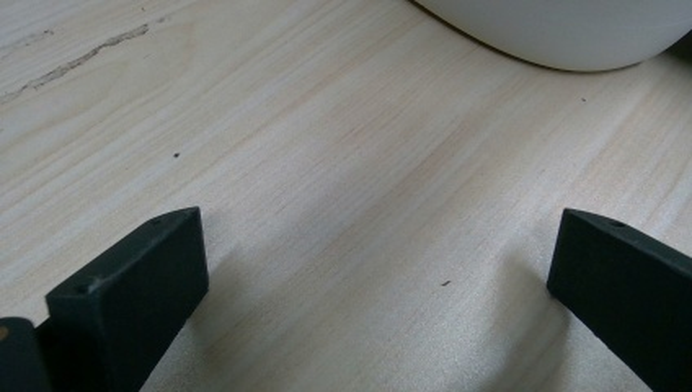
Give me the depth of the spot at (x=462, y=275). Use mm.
roughly 99 millimetres
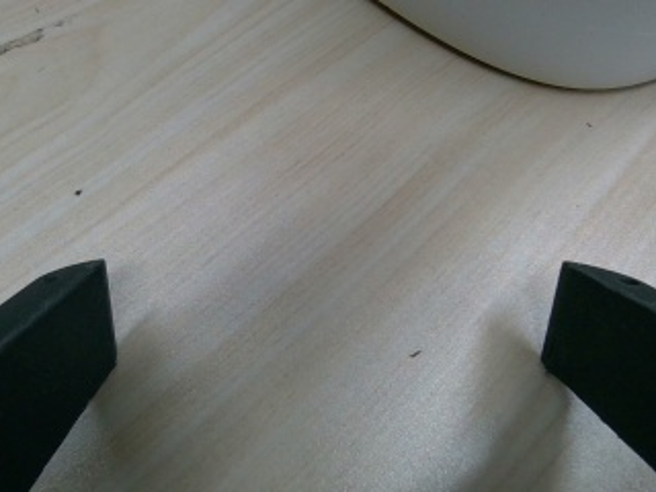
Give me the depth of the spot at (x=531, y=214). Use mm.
roughly 119 millimetres
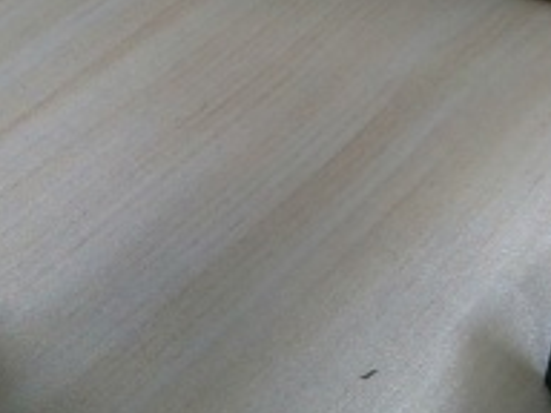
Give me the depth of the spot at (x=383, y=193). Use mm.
roughly 116 millimetres
